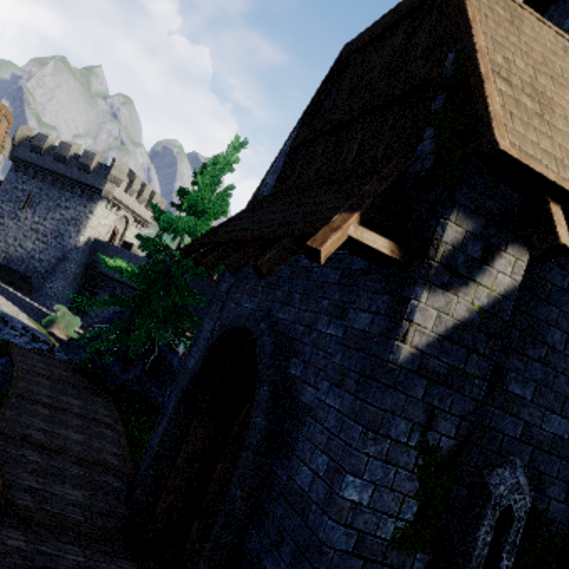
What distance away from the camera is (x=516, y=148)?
15.3 feet

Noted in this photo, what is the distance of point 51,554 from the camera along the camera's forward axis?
7.28 m

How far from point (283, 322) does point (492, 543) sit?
3143 mm

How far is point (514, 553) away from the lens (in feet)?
17.1

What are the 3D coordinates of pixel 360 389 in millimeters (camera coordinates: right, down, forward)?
(642, 874, 4758)

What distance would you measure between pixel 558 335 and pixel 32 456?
29.6 feet

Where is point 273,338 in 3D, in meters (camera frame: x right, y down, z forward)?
(-0.15, 0.64, 6.66)

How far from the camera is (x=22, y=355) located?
56.3 ft

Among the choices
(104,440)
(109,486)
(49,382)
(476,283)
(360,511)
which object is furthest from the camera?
(49,382)

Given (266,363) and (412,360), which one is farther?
(266,363)

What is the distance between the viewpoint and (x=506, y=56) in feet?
18.8

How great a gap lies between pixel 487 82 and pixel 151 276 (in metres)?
14.9

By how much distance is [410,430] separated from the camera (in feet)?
15.2

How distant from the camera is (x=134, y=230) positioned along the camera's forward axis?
52.5m

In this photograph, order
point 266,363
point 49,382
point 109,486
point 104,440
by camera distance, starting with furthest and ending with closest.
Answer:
point 49,382, point 104,440, point 109,486, point 266,363

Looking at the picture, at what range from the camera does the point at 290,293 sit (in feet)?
23.3

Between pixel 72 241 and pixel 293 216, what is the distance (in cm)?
4206

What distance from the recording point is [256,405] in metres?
5.99

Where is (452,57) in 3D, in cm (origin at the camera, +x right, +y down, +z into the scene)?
(179, -244, 562)

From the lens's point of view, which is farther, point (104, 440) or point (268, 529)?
point (104, 440)

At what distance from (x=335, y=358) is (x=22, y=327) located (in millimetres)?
20854

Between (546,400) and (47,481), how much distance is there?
793cm

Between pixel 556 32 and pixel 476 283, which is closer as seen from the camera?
pixel 476 283
